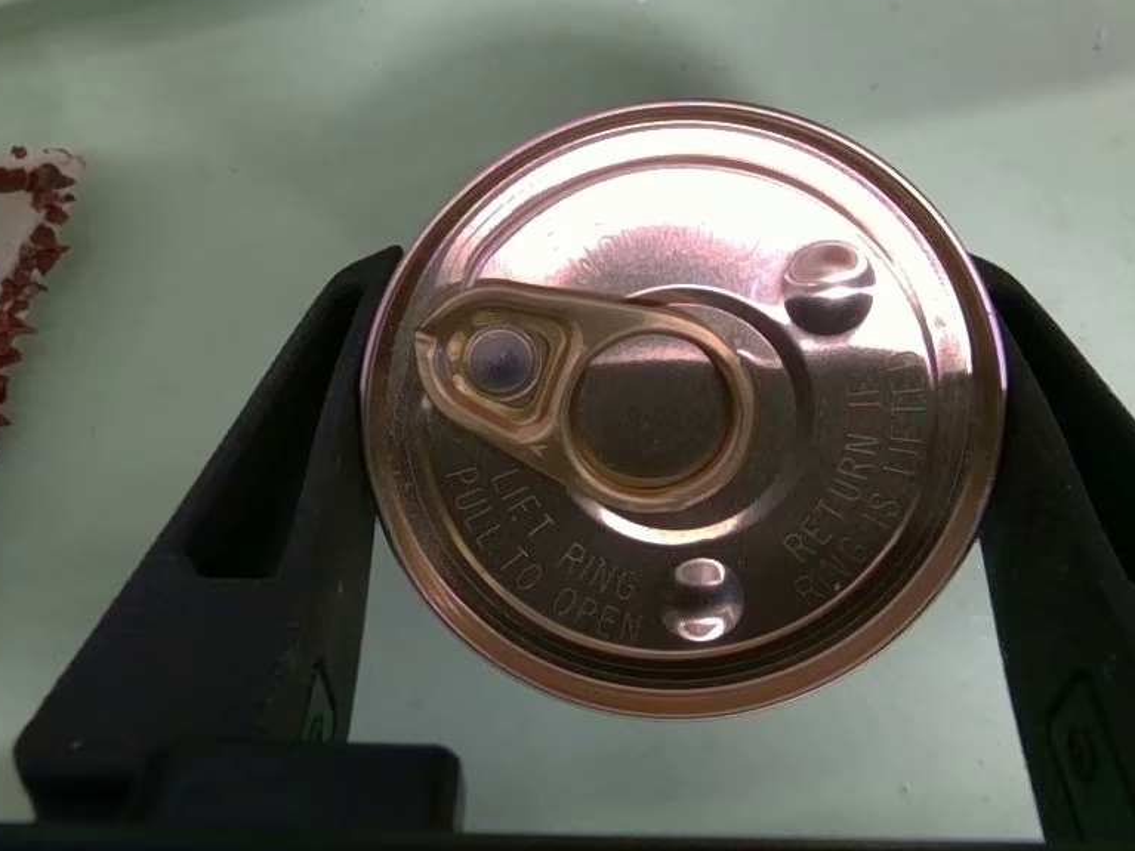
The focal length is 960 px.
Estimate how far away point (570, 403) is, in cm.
9.5
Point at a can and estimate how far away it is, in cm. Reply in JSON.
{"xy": [685, 366], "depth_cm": 9.4}
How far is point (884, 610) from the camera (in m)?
0.097
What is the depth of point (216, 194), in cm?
13.2
